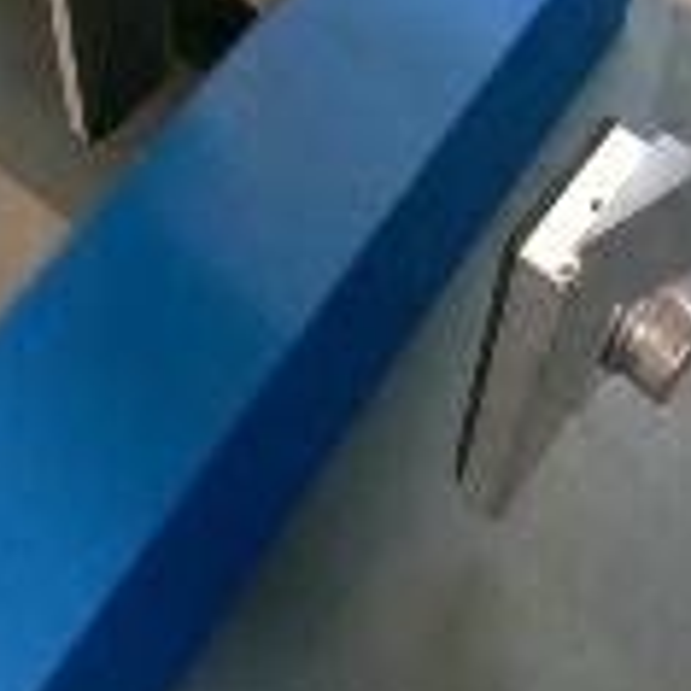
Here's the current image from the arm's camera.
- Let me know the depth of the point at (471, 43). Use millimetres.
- 161 mm
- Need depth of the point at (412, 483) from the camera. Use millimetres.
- 163 mm
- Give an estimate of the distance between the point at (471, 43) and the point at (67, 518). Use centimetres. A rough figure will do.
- 9 cm
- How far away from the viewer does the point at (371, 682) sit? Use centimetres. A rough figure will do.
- 15 cm
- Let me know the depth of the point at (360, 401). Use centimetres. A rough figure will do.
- 17 cm
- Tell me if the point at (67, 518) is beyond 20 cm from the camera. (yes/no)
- No
